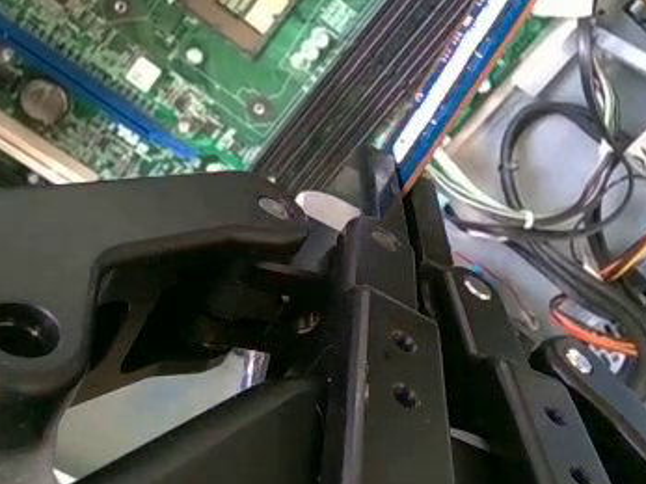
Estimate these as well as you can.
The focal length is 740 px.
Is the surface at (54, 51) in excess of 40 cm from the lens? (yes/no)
No.
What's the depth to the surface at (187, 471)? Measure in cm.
6.9 cm.
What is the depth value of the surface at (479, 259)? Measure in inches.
15.6 in.
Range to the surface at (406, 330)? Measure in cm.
9.5 cm.
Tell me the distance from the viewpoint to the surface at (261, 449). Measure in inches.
3.0 in.
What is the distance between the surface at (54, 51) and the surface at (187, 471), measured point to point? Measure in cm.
30.3 cm.
